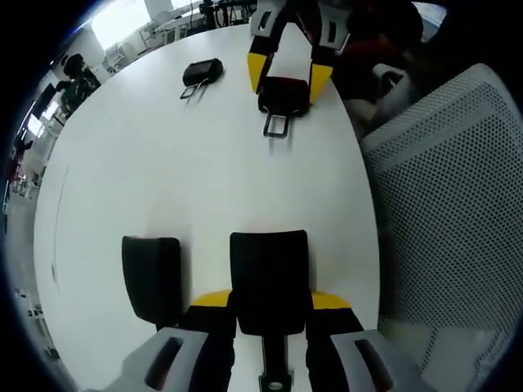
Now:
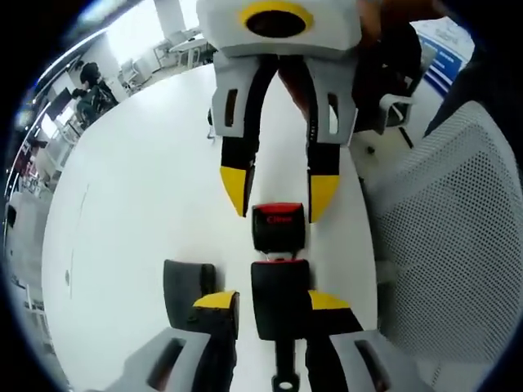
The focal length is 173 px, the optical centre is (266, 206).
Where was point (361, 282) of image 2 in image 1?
[360, 256]
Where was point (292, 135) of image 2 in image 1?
hidden
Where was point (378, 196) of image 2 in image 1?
[379, 149]
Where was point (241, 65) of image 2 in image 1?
moved
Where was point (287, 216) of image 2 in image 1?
moved
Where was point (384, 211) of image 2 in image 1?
[387, 167]
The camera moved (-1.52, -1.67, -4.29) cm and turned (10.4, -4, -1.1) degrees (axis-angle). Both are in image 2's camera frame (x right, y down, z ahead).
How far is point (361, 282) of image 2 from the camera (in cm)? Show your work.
Match in image 1: (360, 256)
Lens distortion: too large to triangulate
Estimated depth ~ 15.8 cm
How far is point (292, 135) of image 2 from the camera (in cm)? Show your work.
Match in image 1: hidden, so can't triangulate
Estimated depth ~ 24.8 cm
